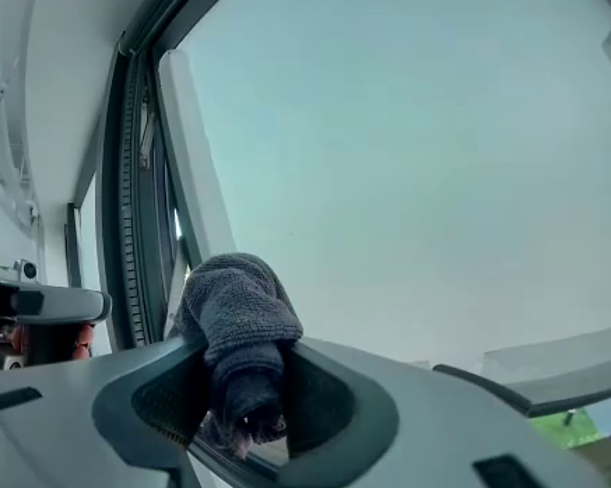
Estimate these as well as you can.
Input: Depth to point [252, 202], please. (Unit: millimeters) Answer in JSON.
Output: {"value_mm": 342}
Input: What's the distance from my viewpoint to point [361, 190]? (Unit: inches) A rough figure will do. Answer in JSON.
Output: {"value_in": 11}
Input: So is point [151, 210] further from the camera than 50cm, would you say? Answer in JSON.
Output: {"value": false}
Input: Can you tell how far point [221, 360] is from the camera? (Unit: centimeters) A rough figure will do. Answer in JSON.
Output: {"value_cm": 8}
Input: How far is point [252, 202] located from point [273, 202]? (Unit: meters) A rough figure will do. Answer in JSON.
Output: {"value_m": 0.04}
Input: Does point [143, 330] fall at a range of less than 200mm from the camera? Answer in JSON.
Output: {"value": false}
